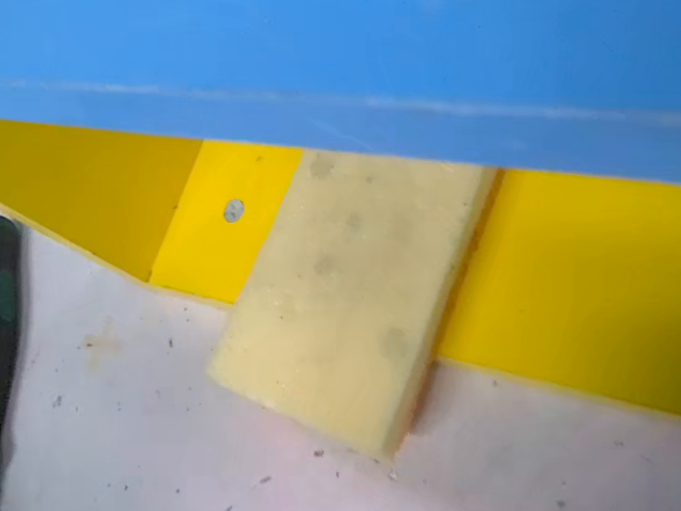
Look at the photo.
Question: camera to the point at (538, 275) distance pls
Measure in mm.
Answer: 196 millimetres.

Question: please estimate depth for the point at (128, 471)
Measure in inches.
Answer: 10.0 inches.

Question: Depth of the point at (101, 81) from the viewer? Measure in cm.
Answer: 10.4 centimetres.

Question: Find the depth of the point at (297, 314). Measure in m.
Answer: 0.206 metres.

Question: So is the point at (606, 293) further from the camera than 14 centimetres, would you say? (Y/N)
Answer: Y.

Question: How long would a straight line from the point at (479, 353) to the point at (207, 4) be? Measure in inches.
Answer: 5.2 inches.

